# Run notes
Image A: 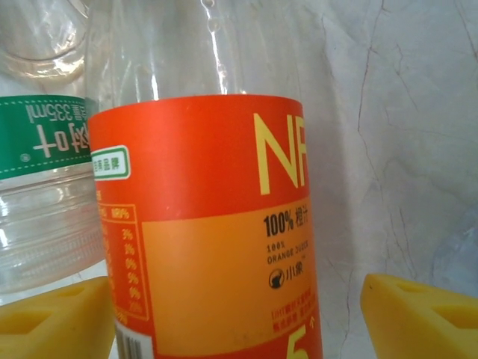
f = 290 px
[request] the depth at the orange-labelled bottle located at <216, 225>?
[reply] 57 millimetres
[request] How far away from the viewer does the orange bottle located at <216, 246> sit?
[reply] 58 millimetres
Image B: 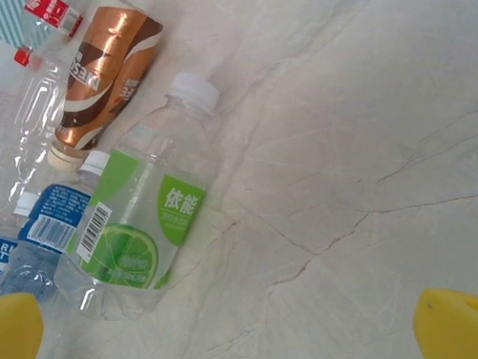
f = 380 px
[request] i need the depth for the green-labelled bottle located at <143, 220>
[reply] 219 millimetres
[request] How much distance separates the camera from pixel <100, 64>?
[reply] 303 millimetres
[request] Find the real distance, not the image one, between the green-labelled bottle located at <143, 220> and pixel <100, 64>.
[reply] 157 millimetres
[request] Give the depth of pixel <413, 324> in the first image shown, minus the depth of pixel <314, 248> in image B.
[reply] -134 millimetres
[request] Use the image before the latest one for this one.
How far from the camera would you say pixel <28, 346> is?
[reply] 56 millimetres
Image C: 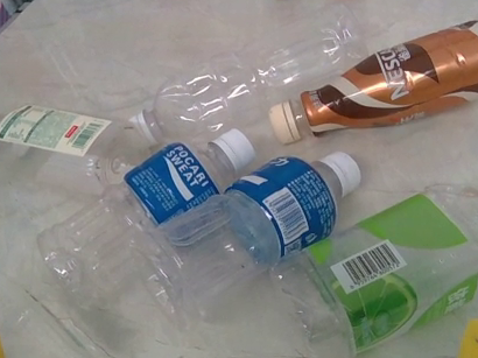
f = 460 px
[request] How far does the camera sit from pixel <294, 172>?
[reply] 282 millimetres
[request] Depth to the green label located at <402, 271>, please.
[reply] 230 millimetres
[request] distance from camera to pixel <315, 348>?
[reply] 274 millimetres
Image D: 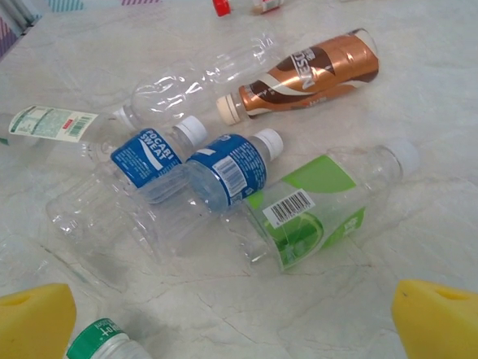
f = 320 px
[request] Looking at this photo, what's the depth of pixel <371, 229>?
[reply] 268 millimetres
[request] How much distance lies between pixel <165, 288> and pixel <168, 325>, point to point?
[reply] 30 millimetres
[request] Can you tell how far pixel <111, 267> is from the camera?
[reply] 293 millimetres
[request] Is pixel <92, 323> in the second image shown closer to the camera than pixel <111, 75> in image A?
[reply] No
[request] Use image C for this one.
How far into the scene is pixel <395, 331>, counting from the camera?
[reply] 246 millimetres
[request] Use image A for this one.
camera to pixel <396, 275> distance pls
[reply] 121 millimetres
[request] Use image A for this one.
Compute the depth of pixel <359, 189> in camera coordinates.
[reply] 116 millimetres
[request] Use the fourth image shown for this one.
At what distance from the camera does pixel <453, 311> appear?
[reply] 72 millimetres
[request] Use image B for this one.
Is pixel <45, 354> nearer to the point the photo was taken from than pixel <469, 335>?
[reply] No
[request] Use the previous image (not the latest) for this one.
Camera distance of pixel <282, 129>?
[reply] 358 millimetres
